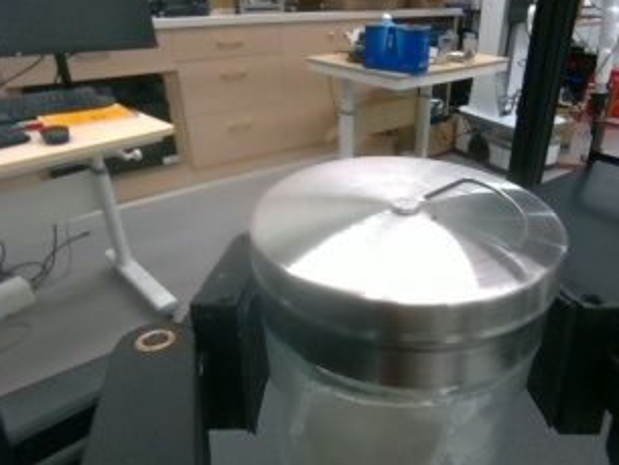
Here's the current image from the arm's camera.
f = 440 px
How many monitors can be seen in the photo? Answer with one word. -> One
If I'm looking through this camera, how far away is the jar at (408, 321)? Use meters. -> 0.06
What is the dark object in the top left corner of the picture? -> A computer monitor
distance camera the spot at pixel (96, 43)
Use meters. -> 1.30
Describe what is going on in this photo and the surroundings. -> A black gripper is holding a glass jar with a shiny metal lid. Behind it is a room that looks like a lab or workshop, with pale wooden drawers and cupboards, a desk with a keyboard and monitor, and another table with a blue container on it. Some cables lie on the grey floor at the left.
